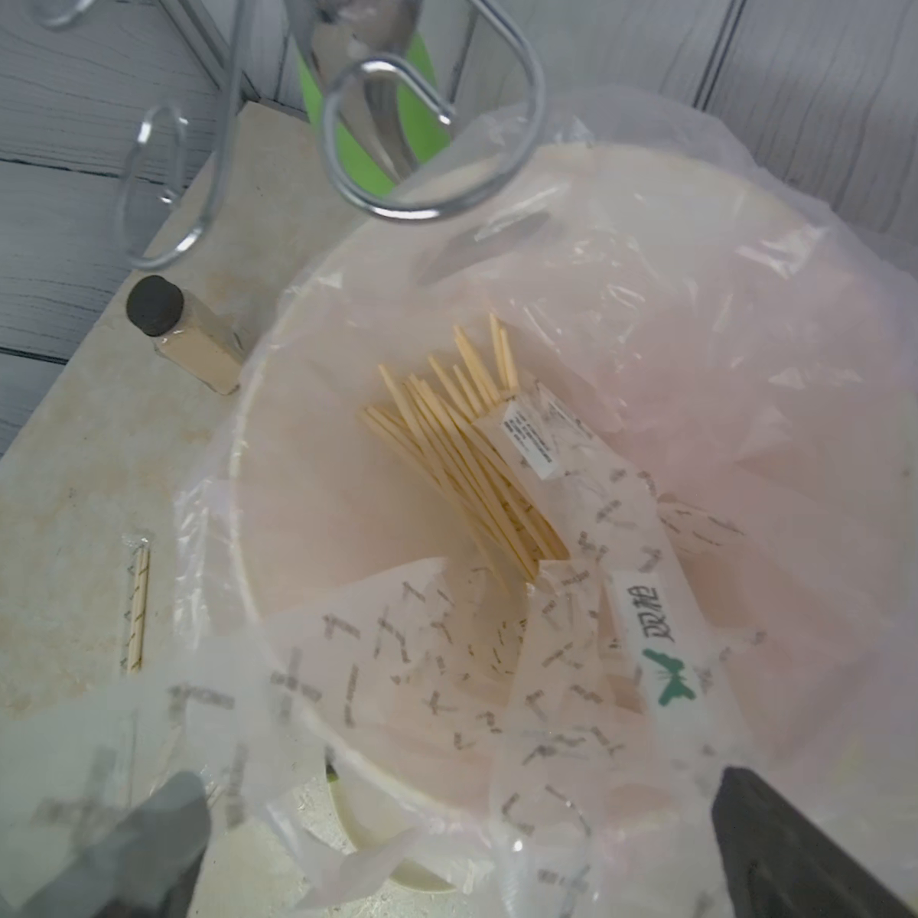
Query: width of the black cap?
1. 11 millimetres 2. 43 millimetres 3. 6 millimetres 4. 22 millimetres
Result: 2
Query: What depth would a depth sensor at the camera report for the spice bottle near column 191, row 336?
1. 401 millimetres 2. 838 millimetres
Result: 1
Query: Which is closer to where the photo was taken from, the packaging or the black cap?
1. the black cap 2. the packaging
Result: 2
